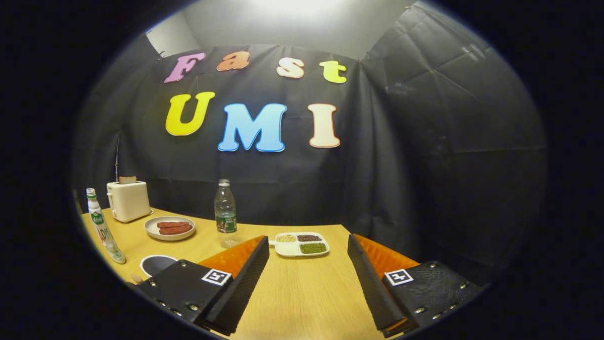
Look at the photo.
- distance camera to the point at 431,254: 452 mm
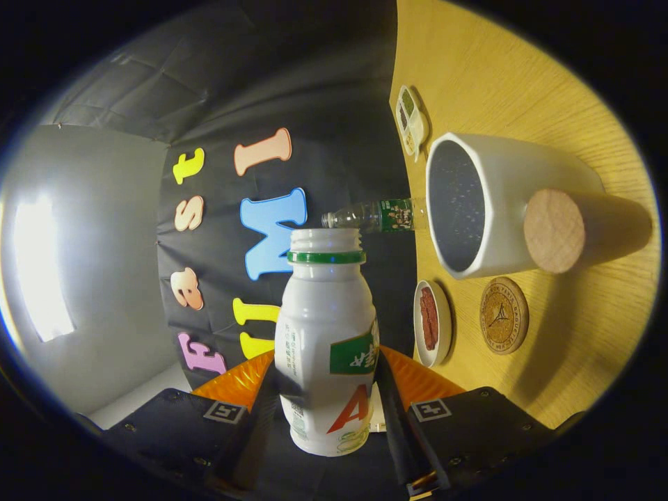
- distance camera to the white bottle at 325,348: 91 mm
